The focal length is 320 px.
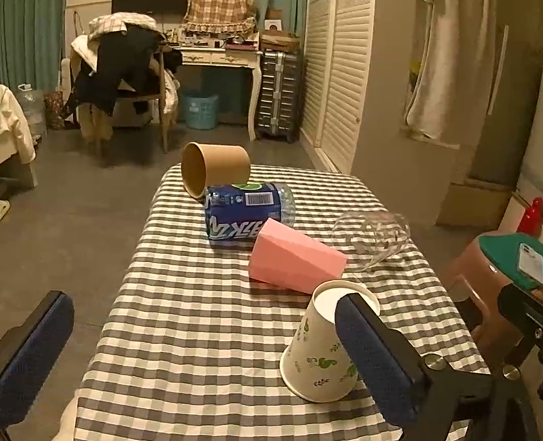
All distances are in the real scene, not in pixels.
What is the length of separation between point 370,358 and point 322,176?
1.888ft

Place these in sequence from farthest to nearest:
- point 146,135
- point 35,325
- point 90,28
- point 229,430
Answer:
1. point 146,135
2. point 90,28
3. point 229,430
4. point 35,325

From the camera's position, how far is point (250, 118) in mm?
2358

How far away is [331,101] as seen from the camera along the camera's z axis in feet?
6.175

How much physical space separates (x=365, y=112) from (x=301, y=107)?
1338 millimetres

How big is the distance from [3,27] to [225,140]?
9.195ft

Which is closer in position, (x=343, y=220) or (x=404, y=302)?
(x=404, y=302)

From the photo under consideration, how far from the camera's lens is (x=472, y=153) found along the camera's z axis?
4.742 ft

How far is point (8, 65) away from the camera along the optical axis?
7.239 ft

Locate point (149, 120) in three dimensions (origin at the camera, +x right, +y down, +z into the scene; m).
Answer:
(-0.960, -0.804, 2.320)

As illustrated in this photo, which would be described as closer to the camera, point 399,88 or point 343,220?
point 343,220

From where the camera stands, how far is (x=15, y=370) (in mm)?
55

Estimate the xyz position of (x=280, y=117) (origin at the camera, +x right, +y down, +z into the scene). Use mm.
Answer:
(85, -789, 2380)

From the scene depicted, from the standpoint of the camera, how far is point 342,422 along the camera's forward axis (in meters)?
0.210

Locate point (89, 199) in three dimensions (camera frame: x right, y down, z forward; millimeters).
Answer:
(-880, -96, 1362)

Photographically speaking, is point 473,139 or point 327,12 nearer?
point 473,139

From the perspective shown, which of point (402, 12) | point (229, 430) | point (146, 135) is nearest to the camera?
point (229, 430)

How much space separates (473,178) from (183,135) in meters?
2.065

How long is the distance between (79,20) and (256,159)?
2.190 metres

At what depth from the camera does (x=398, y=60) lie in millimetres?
1167

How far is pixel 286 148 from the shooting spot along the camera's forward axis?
7.771ft

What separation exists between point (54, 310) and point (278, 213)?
32.3 cm

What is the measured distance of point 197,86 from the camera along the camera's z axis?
253.1 cm
